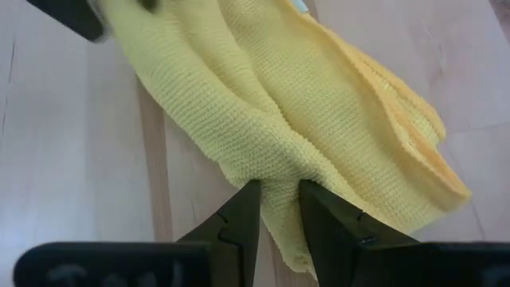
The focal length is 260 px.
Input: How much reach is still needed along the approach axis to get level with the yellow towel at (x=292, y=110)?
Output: roughly 1.9 centimeters
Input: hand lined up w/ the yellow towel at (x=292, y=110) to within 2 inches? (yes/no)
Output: yes
